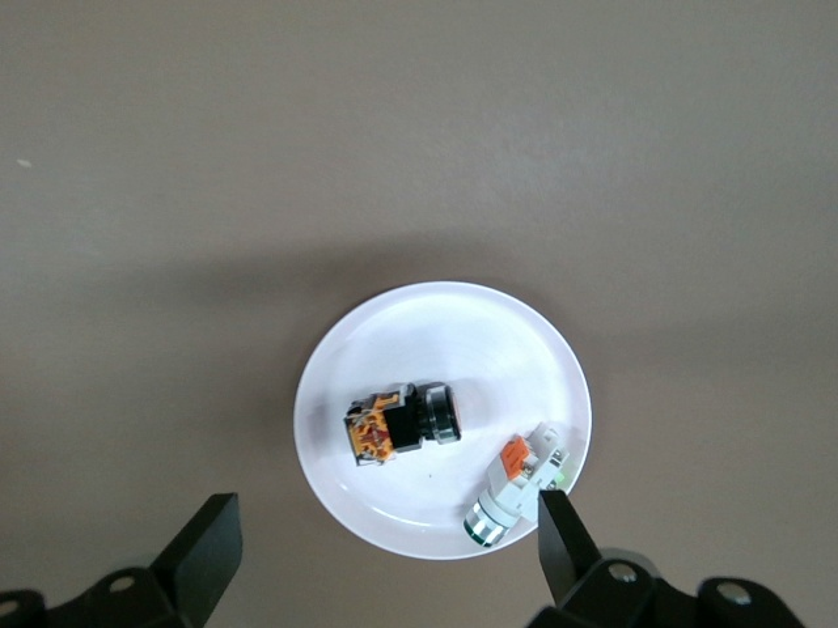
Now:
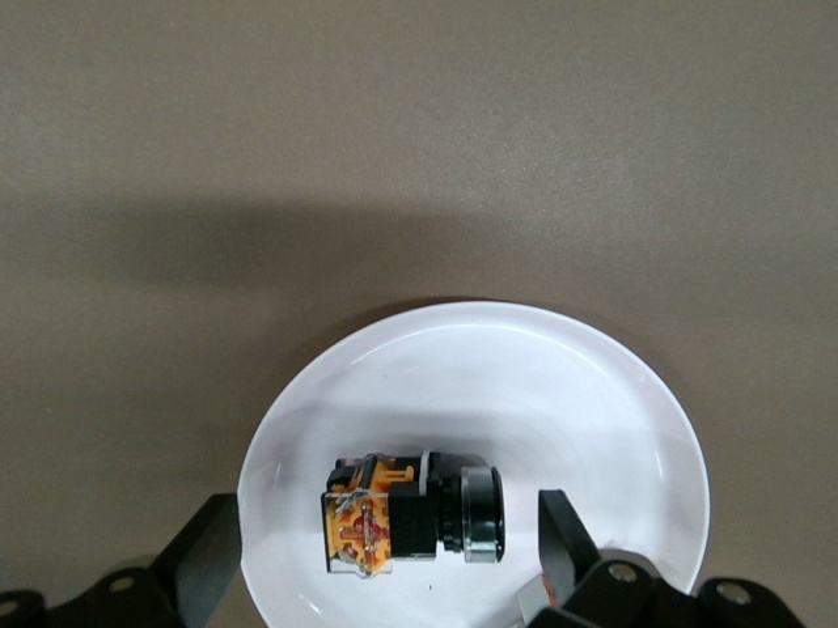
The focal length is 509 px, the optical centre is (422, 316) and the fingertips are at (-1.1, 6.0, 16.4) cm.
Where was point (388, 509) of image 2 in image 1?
[384, 419]
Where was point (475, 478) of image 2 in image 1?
[435, 394]
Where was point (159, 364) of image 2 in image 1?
[226, 360]
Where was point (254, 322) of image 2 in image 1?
[281, 324]
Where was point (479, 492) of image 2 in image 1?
[438, 401]
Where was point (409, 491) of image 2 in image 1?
[395, 406]
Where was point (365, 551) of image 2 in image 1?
[378, 449]
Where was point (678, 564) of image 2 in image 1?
[581, 427]
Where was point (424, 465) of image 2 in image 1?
[403, 389]
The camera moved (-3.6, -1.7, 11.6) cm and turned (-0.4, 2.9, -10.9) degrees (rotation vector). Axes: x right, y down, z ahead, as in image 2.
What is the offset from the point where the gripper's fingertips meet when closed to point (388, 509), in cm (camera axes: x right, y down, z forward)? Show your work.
In image 1: (384, 419)
Lens distortion: small
With the camera's turn undone = (384, 419) rotated by (0.4, -2.9, 10.9) degrees = (340, 404)
Disparity in y = 404 - 509 = -105 px
Pixels from centre = 404 - 316 = 88 px
Depth = (focal length * move down - pixels from centre * move ahead) / disparity = (509 * (-1.7) - 88 * 11.6) / (-105) = (-865.3 - 1020.8) / (-105) = -1886.1 / (-105) = 18.0 cm
Right of the camera = (x - centre x) * depth / focal length = (388 - 422) * 18.0 / 509 = -1.2 cm
Down from the camera = (y - centre y) * depth / focal length = (509 - 316) * 18.0 / 509 = 6.8 cm
From the fingertips = (right, down, depth) - fingertips = (-1.2, 6.8, 18.0) - (-1.1, 6.0, 16.4) = (-0.1, 0.8, 1.6) cm
Is that point where the fingertips would close? maybe
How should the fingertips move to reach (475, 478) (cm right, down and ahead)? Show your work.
In image 1: (435, 394)
Lens distortion: small
With the camera's turn undone = (435, 394) rotated by (0.4, -2.9, 10.9) degrees = (395, 389)
Disparity in y = 389 - 478 = -89 px
Pixels from centre = 389 - 316 = 73 px
Depth = (focal length * move down - pixels from centre * move ahead) / disparity = (509 * (-1.7) - 73 * 11.6) / (-89) = (-865.3 - 846.8) / (-89) = -1712.1 / (-89) = 19.2 cm
Right of the camera = (x - centre x) * depth / focal length = (475 - 422) * 19.2 / 509 = 2.0 cm
Down from the camera = (y - centre y) * depth / focal length = (478 - 316) * 19.2 / 509 = 6.1 cm
From the fingertips = (right, down, depth) - fingertips = (2.0, 6.1, 19.2) - (-1.1, 6.0, 16.4) = (3.1, 0.1, 2.8) cm
Is that point where the fingertips would close? no
